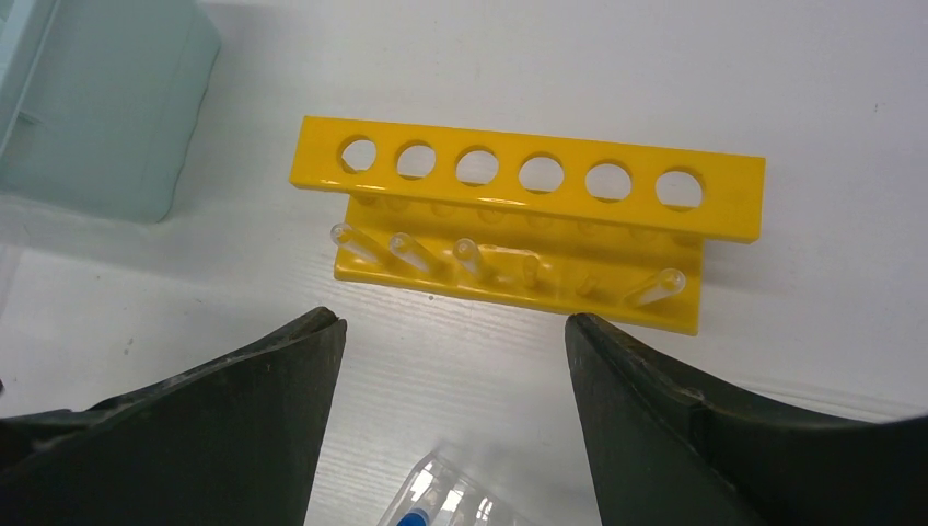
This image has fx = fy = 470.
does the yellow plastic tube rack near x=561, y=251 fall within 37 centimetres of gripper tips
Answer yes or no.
Yes.

